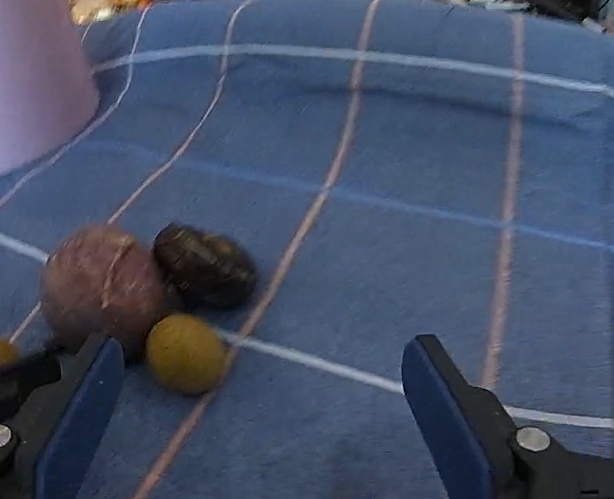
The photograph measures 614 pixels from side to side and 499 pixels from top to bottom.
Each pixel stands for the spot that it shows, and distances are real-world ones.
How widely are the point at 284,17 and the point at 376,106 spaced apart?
8.9cm

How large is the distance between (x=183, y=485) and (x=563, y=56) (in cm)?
26.9

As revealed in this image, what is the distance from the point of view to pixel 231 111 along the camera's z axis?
27.6 centimetres

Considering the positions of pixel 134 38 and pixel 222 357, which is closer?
pixel 222 357

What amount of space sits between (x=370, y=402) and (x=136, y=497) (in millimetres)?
81

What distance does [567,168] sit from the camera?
214 millimetres

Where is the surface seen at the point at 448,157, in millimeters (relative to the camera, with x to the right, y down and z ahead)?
(73, -46, 232)

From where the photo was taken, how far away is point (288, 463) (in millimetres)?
138

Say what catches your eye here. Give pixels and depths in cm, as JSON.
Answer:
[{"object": "dark wrinkled fruit", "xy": [204, 265], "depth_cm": 16.4}]

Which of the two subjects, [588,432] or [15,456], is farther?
[588,432]

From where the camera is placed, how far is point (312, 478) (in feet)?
0.44

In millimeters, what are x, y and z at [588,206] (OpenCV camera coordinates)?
(141, -19, 206)

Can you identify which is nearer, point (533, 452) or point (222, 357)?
point (533, 452)

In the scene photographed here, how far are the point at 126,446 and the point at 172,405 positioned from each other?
0.072 ft

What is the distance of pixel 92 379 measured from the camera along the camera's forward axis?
9.0 cm

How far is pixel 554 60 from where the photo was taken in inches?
8.70

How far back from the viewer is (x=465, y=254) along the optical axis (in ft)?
0.64

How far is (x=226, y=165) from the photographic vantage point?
249 mm
